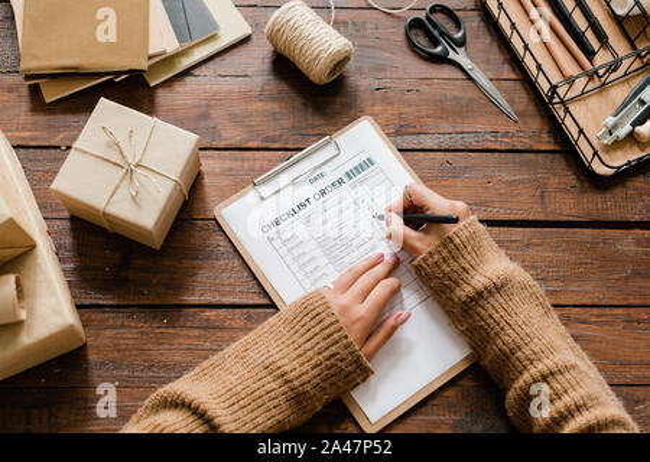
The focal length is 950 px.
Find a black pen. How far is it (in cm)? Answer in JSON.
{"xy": [423, 218], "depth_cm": 100.3}
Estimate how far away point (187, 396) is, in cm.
93.7
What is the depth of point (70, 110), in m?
1.070
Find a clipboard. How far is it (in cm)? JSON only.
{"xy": [280, 301], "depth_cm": 100.9}
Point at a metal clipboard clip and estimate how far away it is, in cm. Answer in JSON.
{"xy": [291, 163], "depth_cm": 105.0}
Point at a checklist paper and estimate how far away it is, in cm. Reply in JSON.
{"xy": [338, 241], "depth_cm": 103.2}
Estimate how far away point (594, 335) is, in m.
1.010
